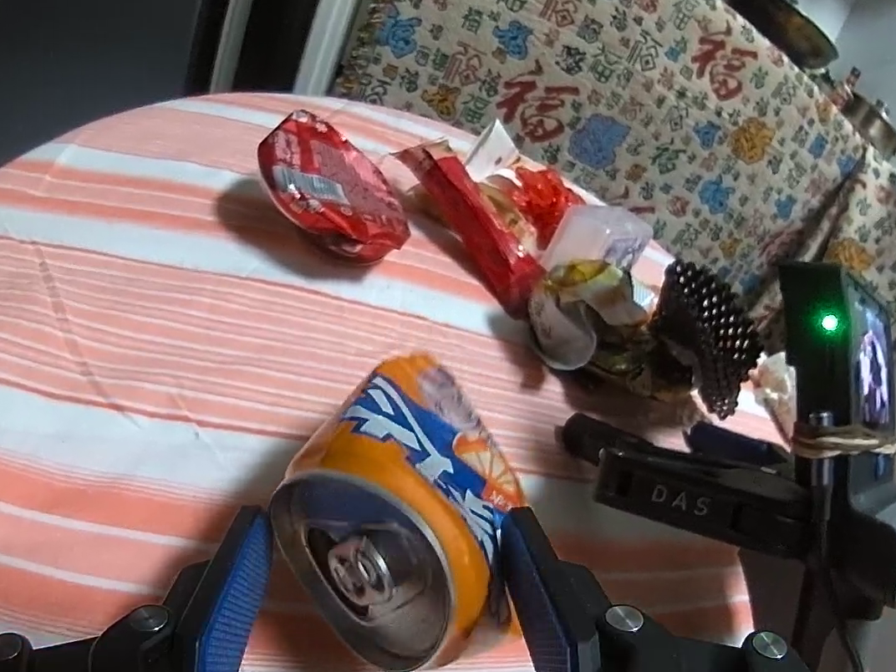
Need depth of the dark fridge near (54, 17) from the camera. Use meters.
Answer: about 0.493 m
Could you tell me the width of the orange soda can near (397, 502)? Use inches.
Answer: about 2.3 in
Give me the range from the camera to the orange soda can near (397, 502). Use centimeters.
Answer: about 9.8 cm
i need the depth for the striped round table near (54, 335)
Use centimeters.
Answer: about 16.3 cm
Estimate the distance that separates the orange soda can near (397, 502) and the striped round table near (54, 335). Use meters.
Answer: about 0.146 m
